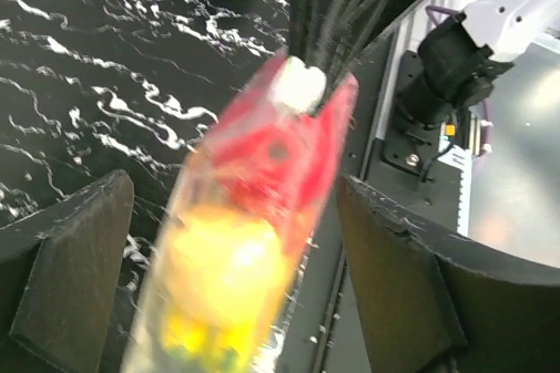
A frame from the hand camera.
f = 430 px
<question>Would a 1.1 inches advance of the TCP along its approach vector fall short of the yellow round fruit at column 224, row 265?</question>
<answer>no</answer>
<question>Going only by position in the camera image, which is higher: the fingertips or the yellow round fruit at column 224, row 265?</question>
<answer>the fingertips</answer>
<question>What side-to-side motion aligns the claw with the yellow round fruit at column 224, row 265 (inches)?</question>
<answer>left 0.3 inches</answer>
